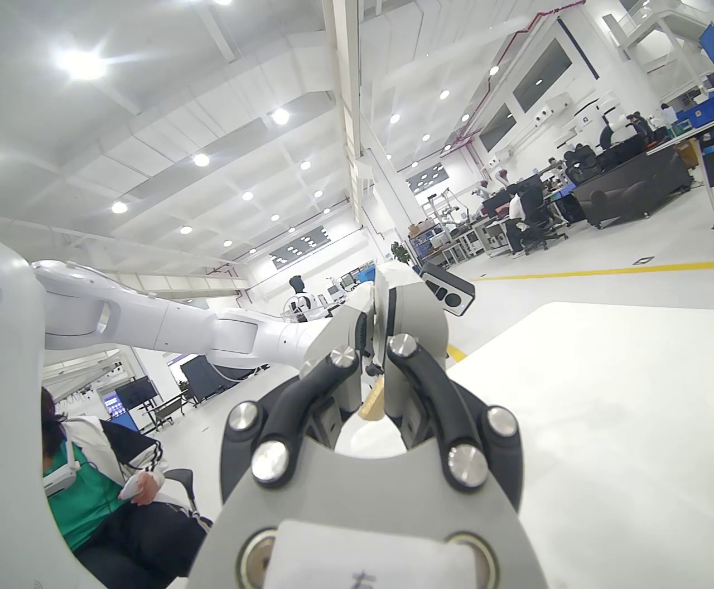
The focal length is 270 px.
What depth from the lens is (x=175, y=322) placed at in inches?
19.53

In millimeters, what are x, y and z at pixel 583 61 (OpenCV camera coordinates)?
(3879, -3911, 4232)

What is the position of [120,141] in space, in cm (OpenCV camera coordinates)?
(-261.7, -154.7, 264.3)

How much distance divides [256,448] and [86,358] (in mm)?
7253

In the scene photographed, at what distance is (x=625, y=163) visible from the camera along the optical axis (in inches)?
113.69

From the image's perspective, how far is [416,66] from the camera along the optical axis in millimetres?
3754

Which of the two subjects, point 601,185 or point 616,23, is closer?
point 601,185

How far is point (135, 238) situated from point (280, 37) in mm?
4006

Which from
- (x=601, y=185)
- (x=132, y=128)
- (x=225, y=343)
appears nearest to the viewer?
(x=225, y=343)

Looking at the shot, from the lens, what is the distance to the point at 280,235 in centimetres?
684.9

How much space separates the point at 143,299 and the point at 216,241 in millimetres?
6156

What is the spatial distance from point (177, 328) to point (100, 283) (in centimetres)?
14.6

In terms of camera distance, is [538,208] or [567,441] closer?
[567,441]

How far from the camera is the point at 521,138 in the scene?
5.779 meters

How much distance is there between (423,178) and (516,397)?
7.214m

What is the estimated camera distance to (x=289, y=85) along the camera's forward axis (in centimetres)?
304.5

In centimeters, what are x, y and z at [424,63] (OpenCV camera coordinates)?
(92.4, -323.3, 375.2)

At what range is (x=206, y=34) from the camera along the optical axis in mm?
2333

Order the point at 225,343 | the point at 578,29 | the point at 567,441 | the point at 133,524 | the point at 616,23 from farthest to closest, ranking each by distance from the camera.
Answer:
1. the point at 578,29
2. the point at 616,23
3. the point at 133,524
4. the point at 225,343
5. the point at 567,441

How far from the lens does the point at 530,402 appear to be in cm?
40.5

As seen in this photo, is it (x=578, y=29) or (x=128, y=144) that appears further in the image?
(x=578, y=29)

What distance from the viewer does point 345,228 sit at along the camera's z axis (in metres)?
6.814

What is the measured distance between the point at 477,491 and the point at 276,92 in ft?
12.905
